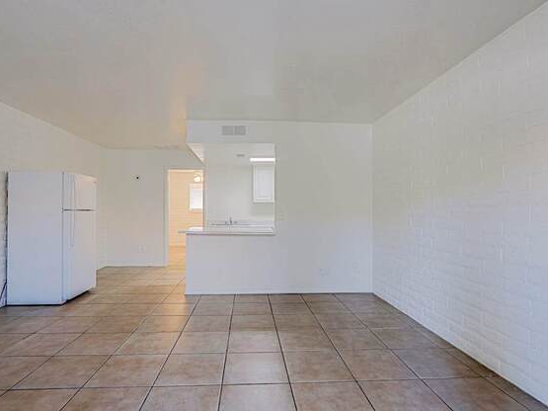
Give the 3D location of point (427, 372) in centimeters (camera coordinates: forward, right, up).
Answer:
(260, 114, -125)

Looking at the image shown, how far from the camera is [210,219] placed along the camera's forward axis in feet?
24.6

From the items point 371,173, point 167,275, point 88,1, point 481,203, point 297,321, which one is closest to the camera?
point 88,1

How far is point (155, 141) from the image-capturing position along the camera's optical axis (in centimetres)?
652

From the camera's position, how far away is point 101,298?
4.80 metres

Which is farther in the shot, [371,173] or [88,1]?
[371,173]

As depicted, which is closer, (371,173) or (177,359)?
(177,359)

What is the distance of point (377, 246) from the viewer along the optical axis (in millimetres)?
4872

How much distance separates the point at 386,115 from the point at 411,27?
2196 mm

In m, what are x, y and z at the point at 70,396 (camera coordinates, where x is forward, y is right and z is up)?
(2.30, -1.32, -1.24)

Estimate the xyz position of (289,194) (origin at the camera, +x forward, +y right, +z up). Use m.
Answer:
(5.01, 0.23, 0.16)

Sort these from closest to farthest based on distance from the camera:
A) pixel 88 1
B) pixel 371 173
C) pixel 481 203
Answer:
1. pixel 88 1
2. pixel 481 203
3. pixel 371 173

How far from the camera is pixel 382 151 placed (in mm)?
4704

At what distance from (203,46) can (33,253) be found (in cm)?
349

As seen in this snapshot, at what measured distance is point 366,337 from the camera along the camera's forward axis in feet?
10.9

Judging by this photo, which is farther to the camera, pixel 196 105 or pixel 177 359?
pixel 196 105

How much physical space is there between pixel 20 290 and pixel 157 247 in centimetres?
317

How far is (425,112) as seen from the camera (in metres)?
3.58

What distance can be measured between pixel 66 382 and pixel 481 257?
318 cm

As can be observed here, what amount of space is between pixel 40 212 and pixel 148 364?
9.21ft

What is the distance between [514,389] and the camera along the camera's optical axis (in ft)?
7.59

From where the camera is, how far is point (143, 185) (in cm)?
751

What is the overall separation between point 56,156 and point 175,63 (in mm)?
3627
